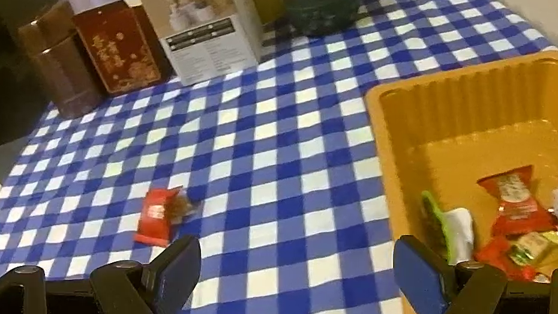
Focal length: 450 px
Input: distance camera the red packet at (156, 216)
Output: It's 0.456 m away.
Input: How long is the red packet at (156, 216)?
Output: My estimate is 0.066 m.
